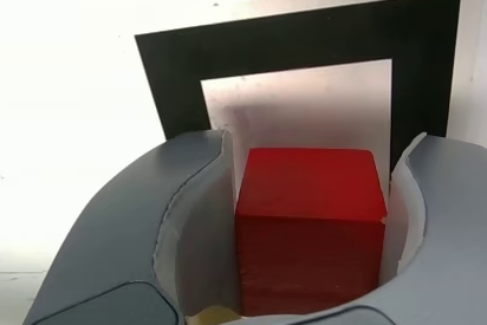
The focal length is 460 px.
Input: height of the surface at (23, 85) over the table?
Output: ~0 millimeters
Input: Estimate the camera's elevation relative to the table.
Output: ~140 millimeters
